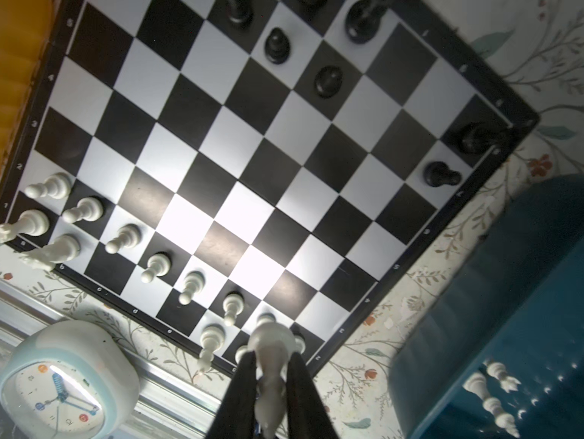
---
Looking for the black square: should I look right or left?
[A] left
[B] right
[B]
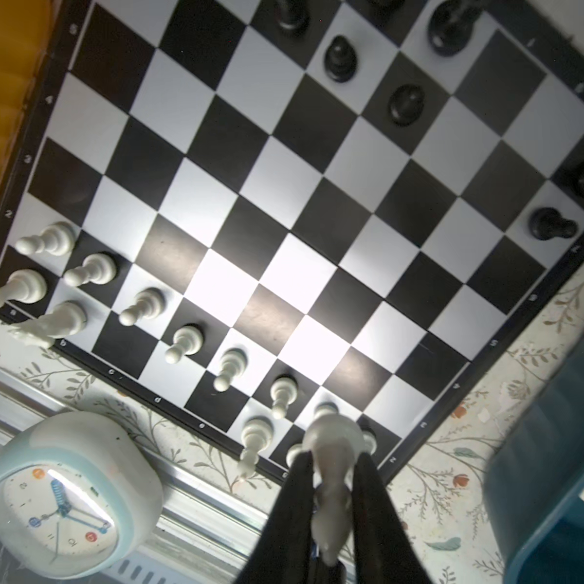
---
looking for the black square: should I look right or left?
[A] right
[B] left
[A]
